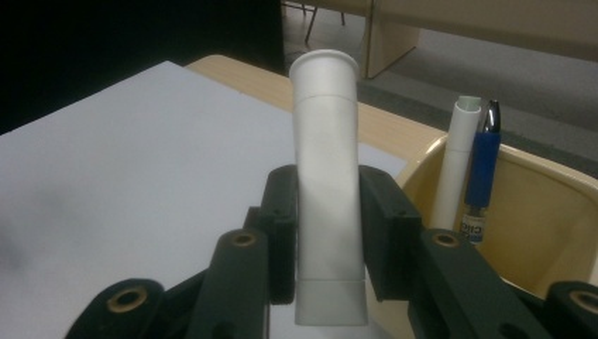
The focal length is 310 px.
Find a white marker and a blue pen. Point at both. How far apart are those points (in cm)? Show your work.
White marker: pixel (456, 163), depth ~ 16.0 cm
Blue pen: pixel (484, 165), depth ~ 15.6 cm
Offset in the image plane ~ 1.3 cm
Depth offset = 16.0 - 15.6 = 0.4 cm
Straight-line distance = sqrt(offset in the image plane**2 + depth offset**2) = sqrt(1.3**2 + 0.4**2) = 1.4 cm
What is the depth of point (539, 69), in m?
1.82
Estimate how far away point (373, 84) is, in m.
1.78
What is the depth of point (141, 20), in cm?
107.7
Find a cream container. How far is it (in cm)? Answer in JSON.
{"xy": [543, 212], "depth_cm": 15.9}
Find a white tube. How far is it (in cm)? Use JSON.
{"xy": [325, 175], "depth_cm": 9.6}
